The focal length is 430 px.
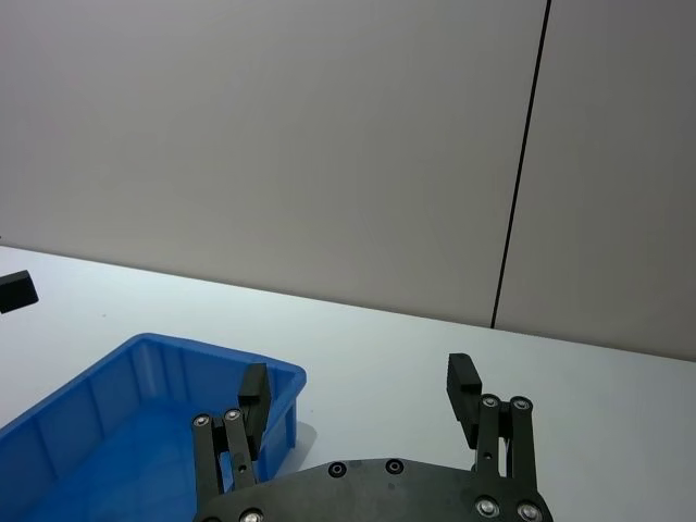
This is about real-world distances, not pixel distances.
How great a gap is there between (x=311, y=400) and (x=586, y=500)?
24.9cm

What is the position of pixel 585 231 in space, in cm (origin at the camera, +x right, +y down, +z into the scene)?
(27.5, -3.5, 48.9)

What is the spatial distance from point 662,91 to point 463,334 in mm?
335

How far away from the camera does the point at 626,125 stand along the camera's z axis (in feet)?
1.437

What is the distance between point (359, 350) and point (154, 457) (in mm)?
244

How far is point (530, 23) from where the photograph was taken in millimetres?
436

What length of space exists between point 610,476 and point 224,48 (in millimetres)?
619

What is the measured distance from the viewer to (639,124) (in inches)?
17.08

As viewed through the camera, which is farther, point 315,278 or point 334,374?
point 315,278

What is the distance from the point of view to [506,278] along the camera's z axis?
0.541 m

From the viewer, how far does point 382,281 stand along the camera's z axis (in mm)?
597

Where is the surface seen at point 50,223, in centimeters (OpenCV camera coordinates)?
(-52.0, -6.7, 74.7)

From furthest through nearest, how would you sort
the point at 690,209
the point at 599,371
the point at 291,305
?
the point at 291,305, the point at 599,371, the point at 690,209

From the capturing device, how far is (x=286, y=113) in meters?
0.550

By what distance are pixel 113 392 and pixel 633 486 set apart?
0.445 meters

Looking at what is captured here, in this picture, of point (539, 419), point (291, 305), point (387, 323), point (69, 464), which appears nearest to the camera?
point (69, 464)

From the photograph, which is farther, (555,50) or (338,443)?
(555,50)

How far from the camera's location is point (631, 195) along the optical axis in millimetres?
459

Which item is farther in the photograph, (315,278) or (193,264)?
(193,264)

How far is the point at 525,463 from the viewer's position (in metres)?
0.121

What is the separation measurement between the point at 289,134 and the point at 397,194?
16.1 centimetres

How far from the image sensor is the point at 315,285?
0.631 metres

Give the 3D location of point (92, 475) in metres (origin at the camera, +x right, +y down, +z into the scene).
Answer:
(-0.203, 0.172, 0.340)
